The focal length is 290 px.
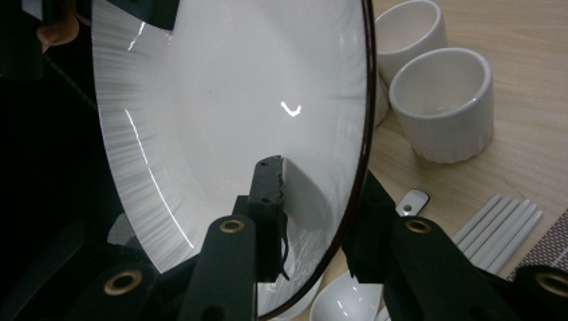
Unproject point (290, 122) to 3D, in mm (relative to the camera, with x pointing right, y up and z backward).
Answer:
(2, 13, -104)

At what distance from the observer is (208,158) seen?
0.17 metres

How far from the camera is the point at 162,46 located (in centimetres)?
16.9

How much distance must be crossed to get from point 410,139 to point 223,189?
154 mm

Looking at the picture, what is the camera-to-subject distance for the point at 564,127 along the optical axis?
0.667 feet

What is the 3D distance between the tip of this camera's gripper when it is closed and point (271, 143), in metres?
0.02

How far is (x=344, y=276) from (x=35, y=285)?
0.44 m

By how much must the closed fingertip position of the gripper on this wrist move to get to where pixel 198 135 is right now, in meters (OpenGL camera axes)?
(-0.060, 0.021, -0.064)

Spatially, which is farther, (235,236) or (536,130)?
(536,130)

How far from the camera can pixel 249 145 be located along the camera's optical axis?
141mm

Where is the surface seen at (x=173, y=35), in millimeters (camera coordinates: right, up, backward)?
(-61, 70, -162)

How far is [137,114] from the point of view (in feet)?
0.62

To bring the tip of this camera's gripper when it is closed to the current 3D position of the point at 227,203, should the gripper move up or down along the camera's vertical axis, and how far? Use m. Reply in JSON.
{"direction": "down", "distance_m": 0.019}

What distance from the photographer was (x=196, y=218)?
18.1cm

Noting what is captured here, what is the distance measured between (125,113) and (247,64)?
112 millimetres

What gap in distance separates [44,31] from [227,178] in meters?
0.15

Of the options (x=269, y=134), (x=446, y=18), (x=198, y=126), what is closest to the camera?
(x=269, y=134)

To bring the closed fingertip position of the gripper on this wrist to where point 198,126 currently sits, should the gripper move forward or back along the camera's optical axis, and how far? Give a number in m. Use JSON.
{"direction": "forward", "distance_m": 0.062}

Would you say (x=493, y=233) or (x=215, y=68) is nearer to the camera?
(x=215, y=68)

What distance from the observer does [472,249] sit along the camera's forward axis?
0.644ft

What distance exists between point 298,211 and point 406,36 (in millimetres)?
246

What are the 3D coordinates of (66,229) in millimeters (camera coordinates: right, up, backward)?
(-338, -109, -450)

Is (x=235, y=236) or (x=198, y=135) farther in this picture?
(x=198, y=135)

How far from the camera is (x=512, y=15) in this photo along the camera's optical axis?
0.27 meters

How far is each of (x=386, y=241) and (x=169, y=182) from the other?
15.3 centimetres

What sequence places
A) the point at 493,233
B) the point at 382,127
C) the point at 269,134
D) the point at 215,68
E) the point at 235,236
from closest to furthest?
the point at 235,236, the point at 269,134, the point at 215,68, the point at 493,233, the point at 382,127

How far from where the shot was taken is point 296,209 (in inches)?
4.07
